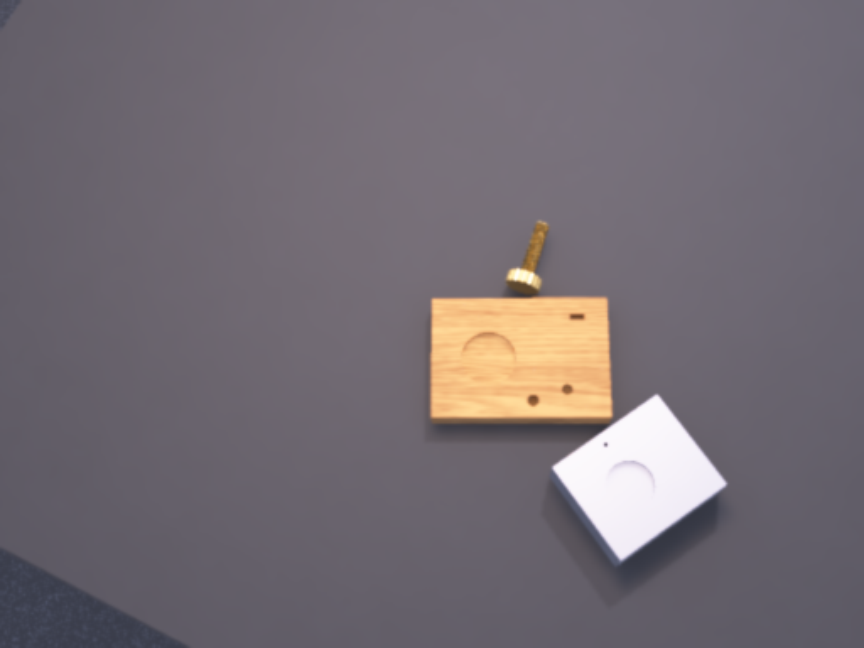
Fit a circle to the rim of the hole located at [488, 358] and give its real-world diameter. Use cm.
Roughly 4.4 cm
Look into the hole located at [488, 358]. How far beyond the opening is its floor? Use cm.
Roughly 0.5 cm
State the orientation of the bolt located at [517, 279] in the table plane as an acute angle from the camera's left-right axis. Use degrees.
Roughly 71°
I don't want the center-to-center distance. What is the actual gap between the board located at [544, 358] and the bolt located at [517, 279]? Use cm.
Roughly 0.7 cm
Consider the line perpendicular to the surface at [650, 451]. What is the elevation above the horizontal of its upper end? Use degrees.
Roughly 90°
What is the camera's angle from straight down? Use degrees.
Roughly 19°
